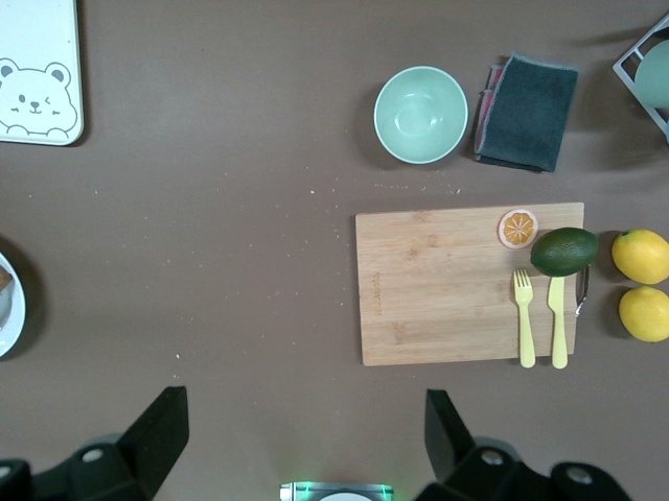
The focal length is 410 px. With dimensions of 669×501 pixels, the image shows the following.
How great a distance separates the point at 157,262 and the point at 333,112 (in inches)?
13.60

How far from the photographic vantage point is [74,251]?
611 millimetres

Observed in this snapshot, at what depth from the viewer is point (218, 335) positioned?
635 mm

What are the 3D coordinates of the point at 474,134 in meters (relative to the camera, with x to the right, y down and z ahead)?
(0.192, -0.166, 0.565)

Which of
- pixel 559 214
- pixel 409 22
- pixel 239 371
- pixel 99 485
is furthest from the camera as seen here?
pixel 239 371

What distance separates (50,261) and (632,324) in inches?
34.45

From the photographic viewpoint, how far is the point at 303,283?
0.614 metres

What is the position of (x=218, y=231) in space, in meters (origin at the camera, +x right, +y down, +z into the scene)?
(-0.175, -0.031, 0.600)

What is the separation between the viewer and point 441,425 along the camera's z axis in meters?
0.123

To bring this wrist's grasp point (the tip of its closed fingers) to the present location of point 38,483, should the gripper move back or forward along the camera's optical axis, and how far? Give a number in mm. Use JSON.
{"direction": "back", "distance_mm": 62}

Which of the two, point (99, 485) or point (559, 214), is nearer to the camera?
point (99, 485)

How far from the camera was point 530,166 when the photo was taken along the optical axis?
1.835 feet

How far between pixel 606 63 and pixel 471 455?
630mm

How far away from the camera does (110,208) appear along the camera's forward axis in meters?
0.596

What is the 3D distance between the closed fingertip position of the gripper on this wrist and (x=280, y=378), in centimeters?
51.2

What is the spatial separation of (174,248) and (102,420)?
327 mm

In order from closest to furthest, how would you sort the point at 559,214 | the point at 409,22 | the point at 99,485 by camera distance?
1. the point at 99,485
2. the point at 409,22
3. the point at 559,214

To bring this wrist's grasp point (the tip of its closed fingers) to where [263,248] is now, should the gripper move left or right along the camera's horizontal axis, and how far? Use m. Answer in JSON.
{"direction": "left", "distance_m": 0.098}

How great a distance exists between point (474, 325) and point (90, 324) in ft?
1.963

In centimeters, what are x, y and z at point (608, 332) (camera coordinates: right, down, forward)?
(42.2, 12.5, 62.3)

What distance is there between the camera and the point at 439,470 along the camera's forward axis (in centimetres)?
12.6

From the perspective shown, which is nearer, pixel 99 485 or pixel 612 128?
pixel 99 485

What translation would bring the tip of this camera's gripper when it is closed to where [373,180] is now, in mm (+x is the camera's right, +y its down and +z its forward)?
(63, -163, 417)

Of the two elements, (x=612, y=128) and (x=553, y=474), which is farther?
(x=612, y=128)

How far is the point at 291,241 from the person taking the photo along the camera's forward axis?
0.602 meters

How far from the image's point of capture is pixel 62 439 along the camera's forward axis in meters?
0.679

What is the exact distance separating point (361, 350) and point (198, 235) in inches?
12.02
